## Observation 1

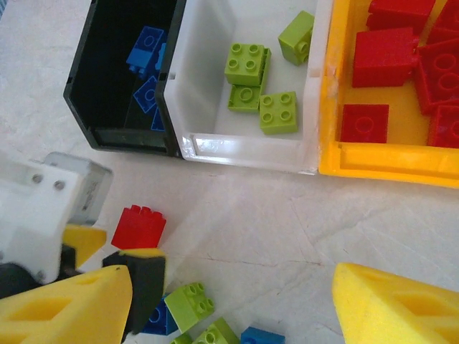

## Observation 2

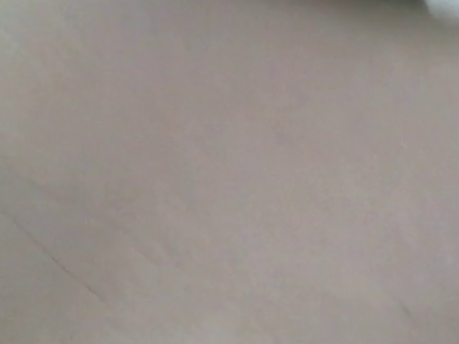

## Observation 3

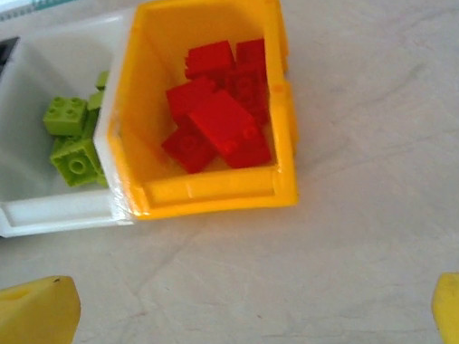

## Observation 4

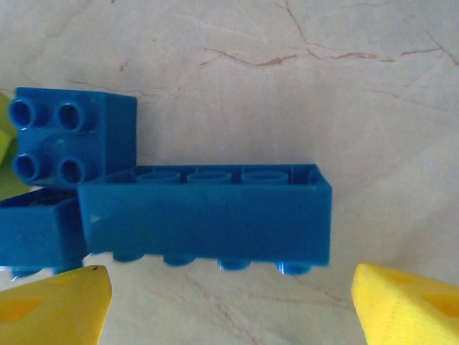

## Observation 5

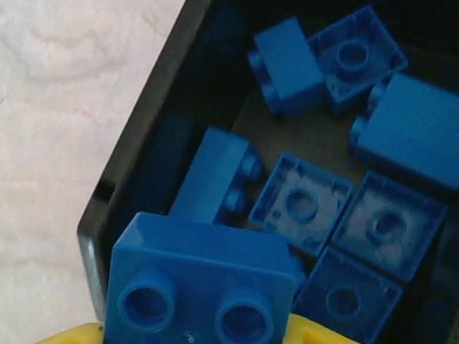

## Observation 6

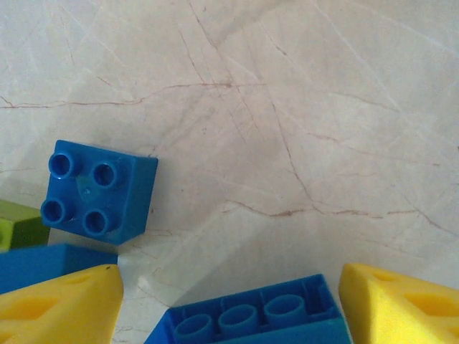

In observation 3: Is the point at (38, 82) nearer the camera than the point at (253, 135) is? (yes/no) No.
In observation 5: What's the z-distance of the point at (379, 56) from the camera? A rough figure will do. It's 8 inches away.
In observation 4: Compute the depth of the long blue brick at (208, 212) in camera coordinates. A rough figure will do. About 3 inches.
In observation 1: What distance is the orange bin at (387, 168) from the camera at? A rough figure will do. Roughly 7 inches from the viewpoint.
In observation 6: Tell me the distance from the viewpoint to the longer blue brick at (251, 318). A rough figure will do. Close to 3 inches.
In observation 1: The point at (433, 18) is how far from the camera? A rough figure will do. Maybe 9 inches.
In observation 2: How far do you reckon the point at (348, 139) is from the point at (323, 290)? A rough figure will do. Best guess: 2 inches.
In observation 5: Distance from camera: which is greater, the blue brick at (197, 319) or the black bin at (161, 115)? It's the black bin.
